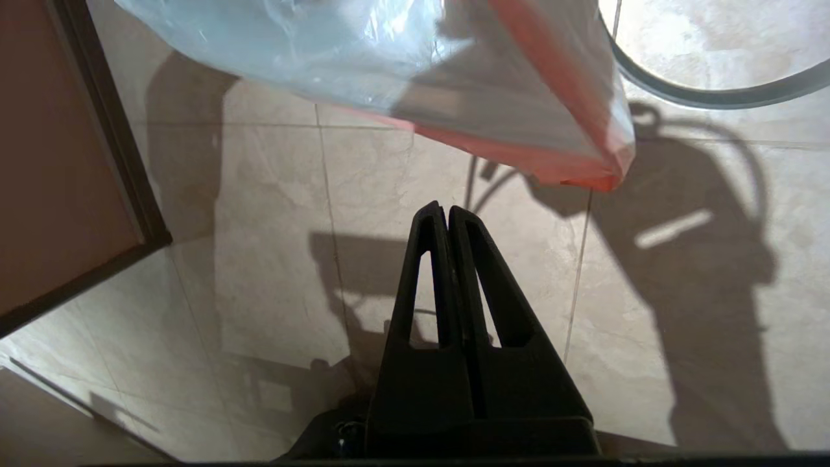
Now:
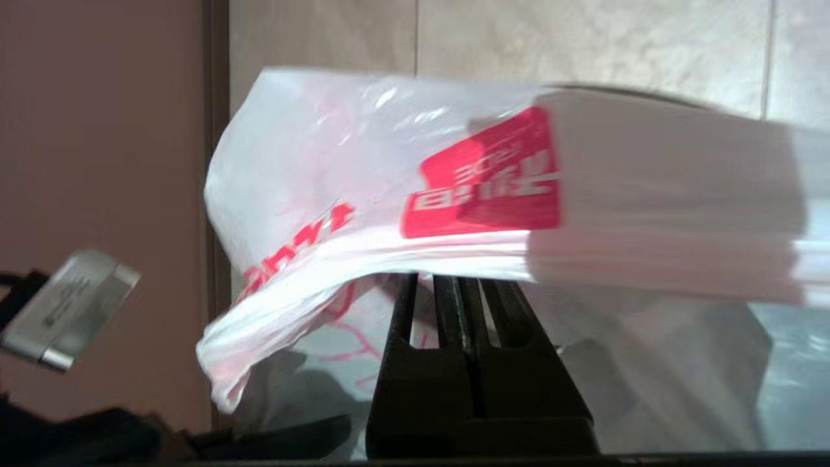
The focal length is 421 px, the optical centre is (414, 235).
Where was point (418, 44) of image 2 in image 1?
out of view
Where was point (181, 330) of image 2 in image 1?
[50, 81]
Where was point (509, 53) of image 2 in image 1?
out of view
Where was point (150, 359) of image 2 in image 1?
[22, 110]
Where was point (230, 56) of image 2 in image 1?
out of view
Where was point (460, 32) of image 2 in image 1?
out of view
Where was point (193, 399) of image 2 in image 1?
[97, 162]
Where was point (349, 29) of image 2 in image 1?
out of view
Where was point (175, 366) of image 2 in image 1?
[60, 124]
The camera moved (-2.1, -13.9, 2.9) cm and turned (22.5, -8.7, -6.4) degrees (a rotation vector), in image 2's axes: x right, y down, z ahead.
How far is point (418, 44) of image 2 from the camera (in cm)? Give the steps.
In image 1: out of view, so can't triangulate
Estimated depth ≈ 44.7 cm
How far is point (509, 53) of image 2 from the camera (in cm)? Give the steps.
In image 1: out of view, so can't triangulate
Estimated depth ≈ 40.3 cm
